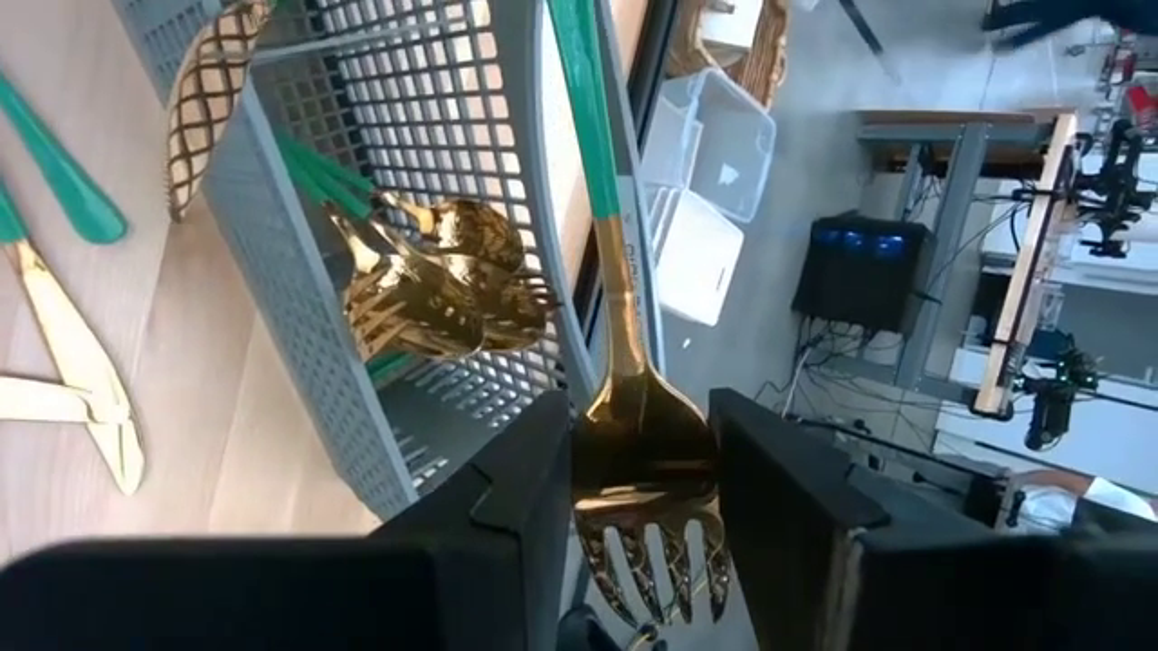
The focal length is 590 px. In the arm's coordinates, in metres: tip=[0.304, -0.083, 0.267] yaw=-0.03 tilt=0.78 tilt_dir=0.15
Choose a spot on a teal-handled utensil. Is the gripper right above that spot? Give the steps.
Teal-handled utensil: pixel (91, 208)
Spot straight below the gripper: (635, 423)
Offset right in the image ≈ -0.050 m
Offset up in the image ≈ 0.034 m
Image right, in the arm's axes = (cos(yaw), sin(yaw)) = (cos(-0.03), sin(-0.03)) = (1.000, -0.030)
Image up, in the arm's axes = (-sin(yaw), cos(yaw)) = (0.030, 1.000)
Move = offset right × image right + offset up × image up = -0.050 × (1.000, -0.030) + 0.034 × (0.030, 1.000) = (-0.049, 0.036) m
New position = tip + move = (0.304, -0.083) + (-0.049, 0.036) = (0.255, -0.047) m
Length of the move = √((-0.049)² + 0.036²) = 0.061 m
Lined up (within 0.02 m)? 0.061 ≥ 0.02, so no
